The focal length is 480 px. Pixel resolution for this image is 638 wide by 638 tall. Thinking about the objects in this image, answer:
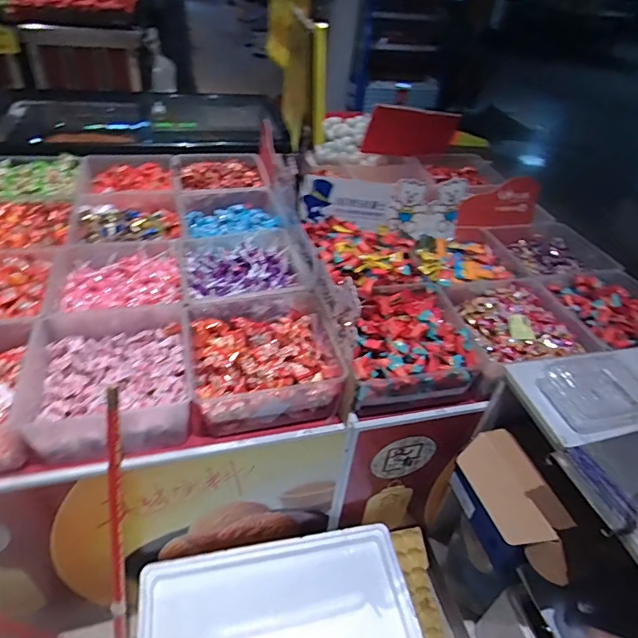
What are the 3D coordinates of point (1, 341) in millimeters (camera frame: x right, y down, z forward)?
(-662, 46, 1001)

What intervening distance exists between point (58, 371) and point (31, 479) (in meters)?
0.209

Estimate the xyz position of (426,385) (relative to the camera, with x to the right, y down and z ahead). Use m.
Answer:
(0.233, 0.144, 1.039)

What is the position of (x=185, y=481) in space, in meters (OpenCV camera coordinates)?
(-0.271, 0.331, 0.975)

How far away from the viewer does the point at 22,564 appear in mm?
1066

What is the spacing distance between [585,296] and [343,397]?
0.702 m

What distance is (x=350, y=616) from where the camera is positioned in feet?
3.638

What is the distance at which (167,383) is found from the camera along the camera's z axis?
96.6 centimetres

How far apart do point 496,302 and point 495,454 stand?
0.432m

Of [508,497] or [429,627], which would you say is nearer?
[508,497]

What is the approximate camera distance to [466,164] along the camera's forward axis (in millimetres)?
2026

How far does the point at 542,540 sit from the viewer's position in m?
0.824

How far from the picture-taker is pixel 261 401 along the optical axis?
92.4cm

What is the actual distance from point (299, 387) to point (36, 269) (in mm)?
706

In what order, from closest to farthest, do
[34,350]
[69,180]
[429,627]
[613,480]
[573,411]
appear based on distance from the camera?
[613,480] < [573,411] < [34,350] < [429,627] < [69,180]

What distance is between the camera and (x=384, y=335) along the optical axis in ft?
3.602

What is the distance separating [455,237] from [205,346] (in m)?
0.889

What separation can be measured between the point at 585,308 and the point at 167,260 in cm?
106.8

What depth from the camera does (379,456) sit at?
1.124 meters

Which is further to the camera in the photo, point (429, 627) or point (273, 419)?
point (429, 627)

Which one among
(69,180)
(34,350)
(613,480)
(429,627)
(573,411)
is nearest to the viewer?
(613,480)

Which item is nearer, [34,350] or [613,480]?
[613,480]

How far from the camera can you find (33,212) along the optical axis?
1.388 metres
